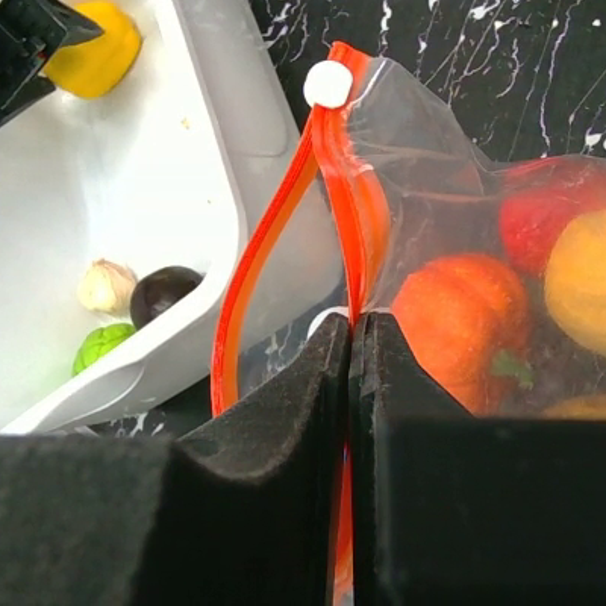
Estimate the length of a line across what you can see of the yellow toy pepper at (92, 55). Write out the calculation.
Physical span ≈ 9.0 cm
Opposite edges: (74, 93), (117, 8)
Span in pixels = √((117 - 74)² + (93 - 8)²) = 95 px
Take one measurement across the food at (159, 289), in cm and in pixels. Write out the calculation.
Physical span ≈ 5.4 cm
Opposite edges: (130, 311), (188, 269)
Span in pixels = √((188 - 130)² + (311 - 269)²) = 72 px
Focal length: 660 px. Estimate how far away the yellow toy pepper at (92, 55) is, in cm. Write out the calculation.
Distance = focal length · physical span / span in pixels = 660 · 9.0 / 95 = 62.5 cm
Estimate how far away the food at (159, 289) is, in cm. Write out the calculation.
Distance = focal length · physical span / span in pixels = 660 · 5.4 / 72 = 49.5 cm
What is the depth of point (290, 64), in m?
0.531
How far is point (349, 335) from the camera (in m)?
0.136
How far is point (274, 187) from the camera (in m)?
0.400
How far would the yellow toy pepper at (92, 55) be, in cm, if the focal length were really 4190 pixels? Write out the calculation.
Distance = focal length · physical span / span in pixels = 4190 · 9.0 / 95 = 396.9 cm
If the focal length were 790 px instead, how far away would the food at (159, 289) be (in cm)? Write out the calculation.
Distance = focal length · physical span / span in pixels = 790 · 5.4 / 72 = 59.2 cm
